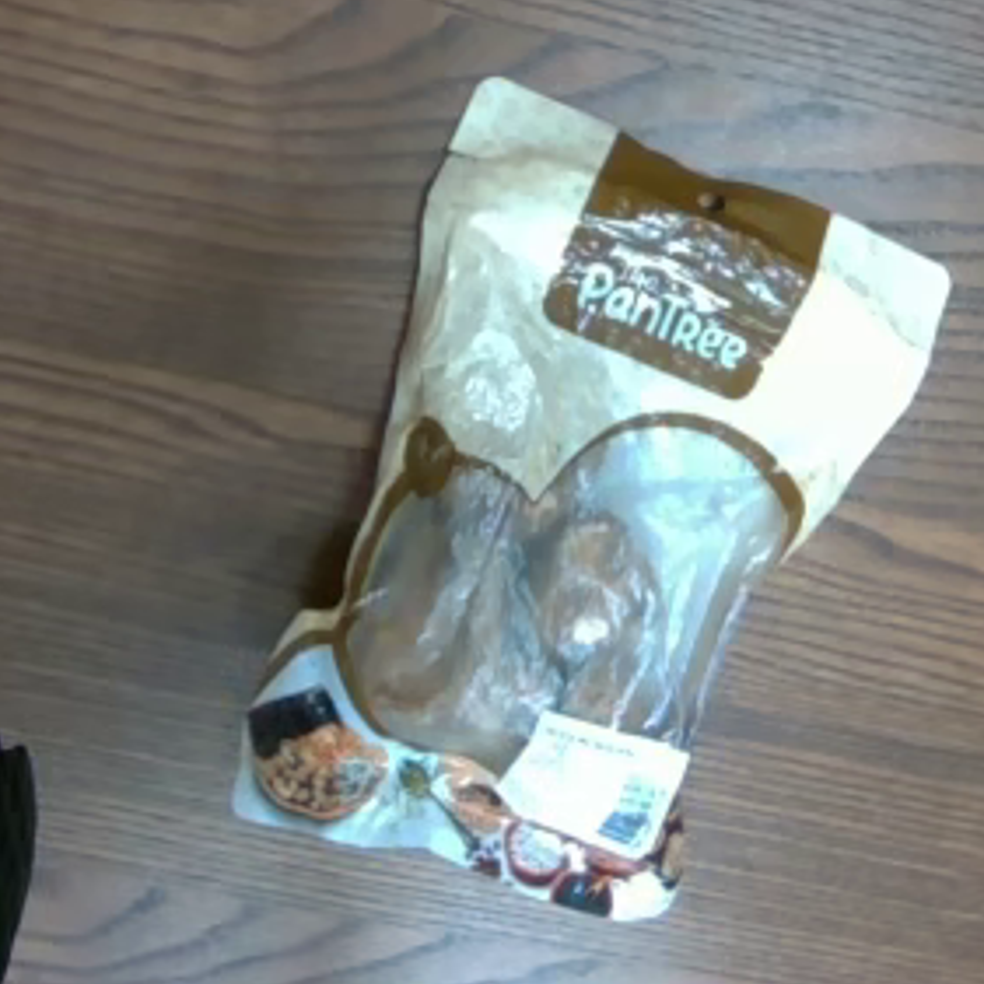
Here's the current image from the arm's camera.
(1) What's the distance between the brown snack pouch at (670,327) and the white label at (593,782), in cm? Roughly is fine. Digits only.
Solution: 13
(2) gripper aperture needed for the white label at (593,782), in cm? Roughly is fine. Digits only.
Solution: 5
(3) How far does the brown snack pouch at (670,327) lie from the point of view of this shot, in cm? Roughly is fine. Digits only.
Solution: 33
